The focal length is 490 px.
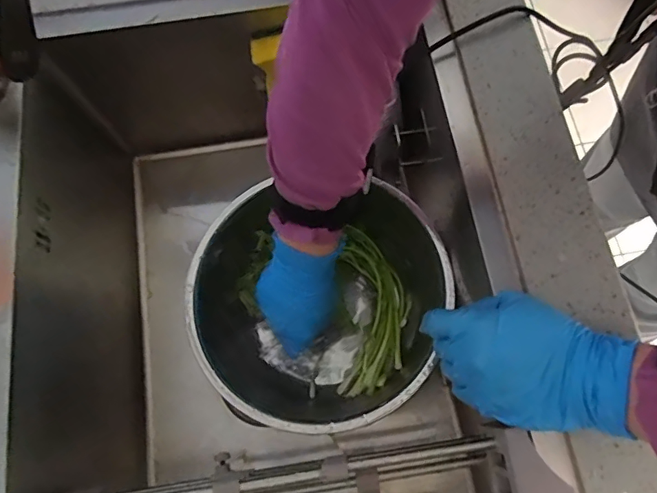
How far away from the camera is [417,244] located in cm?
60.5

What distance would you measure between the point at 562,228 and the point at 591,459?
16.3 centimetres

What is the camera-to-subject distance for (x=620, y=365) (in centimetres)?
27.3

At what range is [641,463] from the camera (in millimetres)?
311

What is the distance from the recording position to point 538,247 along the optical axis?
36.1 cm

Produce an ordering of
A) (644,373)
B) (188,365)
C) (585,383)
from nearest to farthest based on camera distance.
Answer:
1. (644,373)
2. (585,383)
3. (188,365)

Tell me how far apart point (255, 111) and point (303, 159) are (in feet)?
0.951

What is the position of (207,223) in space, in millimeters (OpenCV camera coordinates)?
(-157, -30, 653)

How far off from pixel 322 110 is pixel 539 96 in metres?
0.209

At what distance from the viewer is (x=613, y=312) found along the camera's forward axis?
0.340 meters

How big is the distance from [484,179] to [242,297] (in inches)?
12.06

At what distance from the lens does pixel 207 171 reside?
65.1 centimetres

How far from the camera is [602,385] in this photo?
27.6cm

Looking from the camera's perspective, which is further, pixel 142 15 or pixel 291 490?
pixel 142 15

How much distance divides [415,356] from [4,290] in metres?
0.366

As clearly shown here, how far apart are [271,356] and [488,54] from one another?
36.2cm

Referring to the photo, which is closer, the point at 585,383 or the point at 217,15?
the point at 585,383

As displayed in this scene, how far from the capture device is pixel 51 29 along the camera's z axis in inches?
17.84

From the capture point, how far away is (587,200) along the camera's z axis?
36.9 centimetres

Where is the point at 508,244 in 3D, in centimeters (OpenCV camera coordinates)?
(13.7, -0.2, 36.6)

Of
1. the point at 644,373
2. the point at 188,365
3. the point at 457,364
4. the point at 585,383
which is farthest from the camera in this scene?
the point at 188,365

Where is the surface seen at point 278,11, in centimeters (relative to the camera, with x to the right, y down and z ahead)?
(-4.7, -22.0, 46.6)

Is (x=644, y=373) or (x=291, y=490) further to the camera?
(x=291, y=490)
